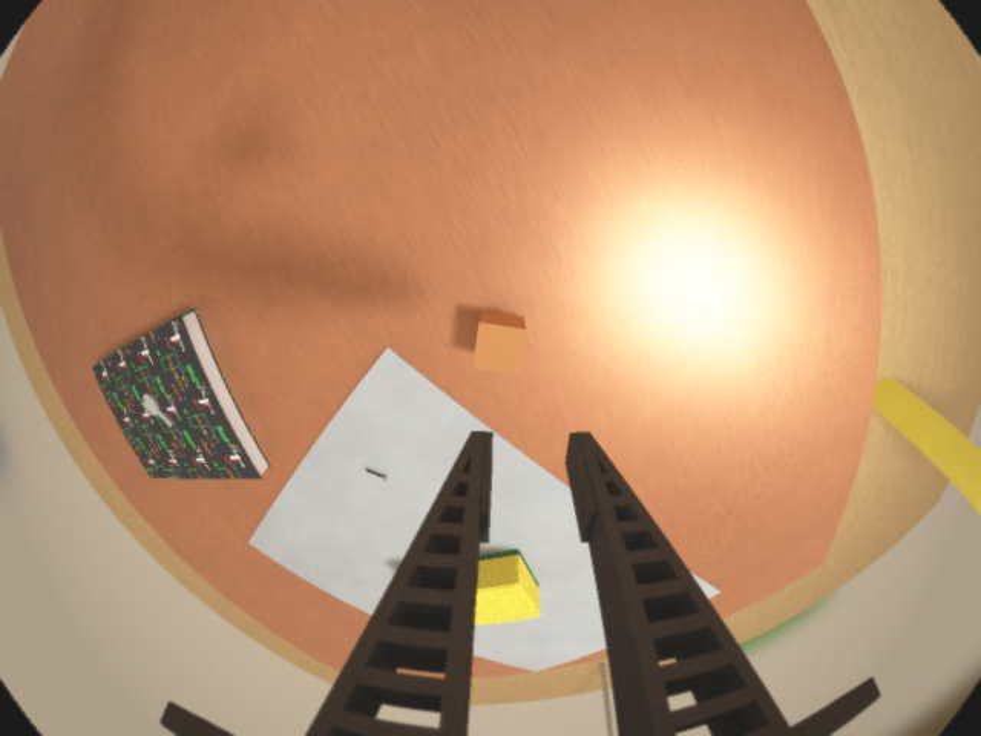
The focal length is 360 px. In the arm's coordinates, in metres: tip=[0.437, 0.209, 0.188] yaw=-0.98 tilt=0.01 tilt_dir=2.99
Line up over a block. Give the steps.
Block: pixel (498, 342)
Where the gripper would land: (520, 342)
Offset right in the picture: about -0.012 m
Offset up in the picture: about 0.000 m
Picture right, in the arm's axes = (cos(yaw), sin(yaw)) = (cos(-0.98), sin(-0.98)) = (0.557, -0.830)
Picture up, in the arm's axes = (-sin(yaw), cos(yaw)) = (0.830, 0.557)
Move = offset right * picture right + offset up * picture up = -0.012 * (0.557, -0.830) + 0.000 * (0.830, 0.557) = (-0.007, 0.010) m
Goal = tip + move = (0.437, 0.209) + (-0.007, 0.010) = (0.430, 0.219) m
Distance to move = sqrt((-0.007)^2 + 0.010^2) = 0.012 m
Lined up before the move (within 0.02 m)? 0.012 < 0.02, so yes
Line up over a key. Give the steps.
Key: pixel (155, 408)
Where the gripper would land: (520, 342)
Offset right in the picture: about -0.329 m
Offset up in the picture: about -0.065 m
Picture right, in the arm's axes = (cos(yaw), sin(yaw)) = (cos(-0.98), sin(-0.98)) = (0.557, -0.830)
Picture up, in the arm's axes = (-sin(yaw), cos(yaw)) = (0.830, 0.557)
Move = offset right * picture right + offset up * picture up = -0.329 * (0.557, -0.830) + (-0.065) * (0.830, 0.557) = (-0.237, 0.237) m
Goal = tip + move = (0.437, 0.209) + (-0.237, 0.237) = (0.200, 0.446) m
Distance to move = sqrt((-0.237)^2 + 0.237^2) = 0.335 m
Lined up before the move (within 0.02 m)? 0.335 >= 0.02, so no
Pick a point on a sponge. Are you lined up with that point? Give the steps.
Sponge: pixel (506, 589)
Where the gripper would land: (520, 342)
Offset right in the picture: about -0.001 m
Offset up in the picture: about -0.213 m
Picture right, in the arm's axes = (cos(yaw), sin(yaw)) = (cos(-0.98), sin(-0.98)) = (0.557, -0.830)
Picture up, in the arm's axes = (-sin(yaw), cos(yaw)) = (0.830, 0.557)
Move = offset right * picture right + offset up * picture up = -0.001 * (0.557, -0.830) + (-0.213) * (0.830, 0.557) = (-0.177, -0.118) m
Goal = tip + move = (0.437, 0.209) + (-0.177, -0.118) = (0.260, 0.091) m
Distance to move = sqrt((-0.177)^2 + (-0.118)^2) = 0.213 m
Lined up (within 0.02 m)? 0.213 >= 0.02, so no
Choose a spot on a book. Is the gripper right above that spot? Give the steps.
Book: pixel (184, 399)
Where the gripper would land: (520, 342)
Offset right in the picture: about -0.276 m
Offset up in the picture: about -0.053 m
Picture right, in the arm's axes = (cos(yaw), sin(yaw)) = (cos(-0.98), sin(-0.98)) = (0.557, -0.830)
Picture up, in the arm's axes = (-sin(yaw), cos(yaw)) = (0.830, 0.557)
Move = offset right * picture right + offset up * picture up = -0.276 * (0.557, -0.830) + (-0.053) * (0.830, 0.557) = (-0.198, 0.200) m
Goal = tip + move = (0.437, 0.209) + (-0.198, 0.200) = (0.239, 0.409) m
Distance to move = sqrt((-0.198)^2 + 0.200^2) = 0.281 m
Lined up (within 0.02 m)? 0.281 >= 0.02, so no
